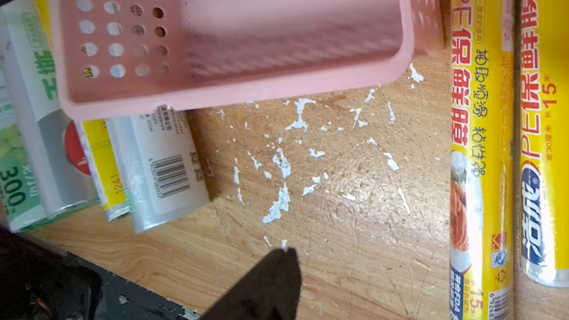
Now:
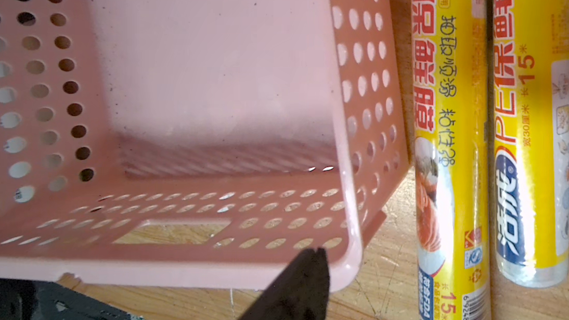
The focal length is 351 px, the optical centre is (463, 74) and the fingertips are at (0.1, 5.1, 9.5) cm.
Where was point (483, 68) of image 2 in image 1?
[511, 94]
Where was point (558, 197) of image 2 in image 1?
out of view
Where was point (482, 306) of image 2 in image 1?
[507, 306]
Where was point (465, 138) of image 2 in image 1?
[494, 153]
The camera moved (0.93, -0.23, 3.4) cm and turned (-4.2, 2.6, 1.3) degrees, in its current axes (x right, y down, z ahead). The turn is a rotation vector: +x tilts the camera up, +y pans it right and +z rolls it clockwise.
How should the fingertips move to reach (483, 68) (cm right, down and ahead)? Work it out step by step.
In image 1: (511, 94)
Lens distortion: small
Without the rotation = (511, 94) rotated by (4.2, -2.6, -1.3) degrees = (495, 67)
Parallax in x = 495 − 483 = 12 px
Pixels from centre = 495 − 463 = 32 px
Depth = (focal length × move right − pixels from centre × move ahead) ÷ parallax = (351 × 0.93 − 32 × 3.4) ÷ 12 = (326.43 − 108.8) ÷ 12 = 217.63 ÷ 12 = 18.1 cm
Right of the camera = (x − centre x) × depth ÷ focal length = (483 − 463) × 18.1 ÷ 351 = 1.0 cm
Down from the camera = (y − centre y) × depth ÷ focal length = (68 − 74) × 18.1 ÷ 351 = -0.3 cm
From the fingertips = (right, down, depth) − fingertips = (1.0, -0.3, 18.1) − (0.1, 5.1, 9.5) = (0.9, -5.4, 8.6) cm
Between the fingers? no
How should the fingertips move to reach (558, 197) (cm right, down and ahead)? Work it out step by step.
In image 1: out of view, so can't triangulate
Estimated depth ≈ 17.0 cm
Right of the camera ≈ 4.6 cm
Down from the camera ≈ 5.6 cm
From the fingertips = (right, down, depth) − fingertips = (4.6, 5.6, 17.0) − (0.1, 5.1, 9.5) = (4.5, 0.5, 7.5) cm
Between the fingers? no
